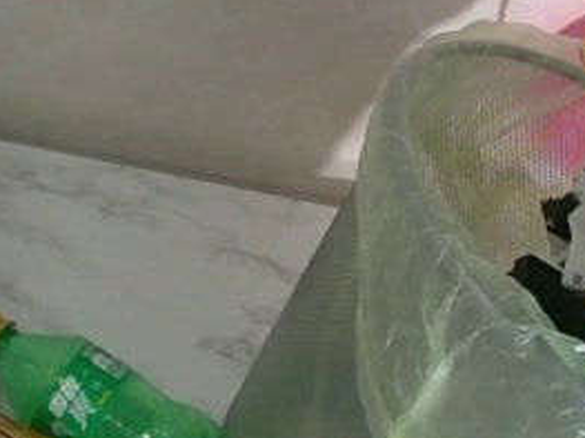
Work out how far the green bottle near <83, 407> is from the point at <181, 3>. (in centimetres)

about 30.3 cm

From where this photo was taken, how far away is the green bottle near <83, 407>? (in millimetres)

about 484 mm

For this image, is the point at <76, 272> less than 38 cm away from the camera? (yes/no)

no

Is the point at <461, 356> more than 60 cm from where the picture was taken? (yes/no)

no

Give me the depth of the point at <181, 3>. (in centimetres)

about 63.3 cm

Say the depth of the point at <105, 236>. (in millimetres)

about 646 mm

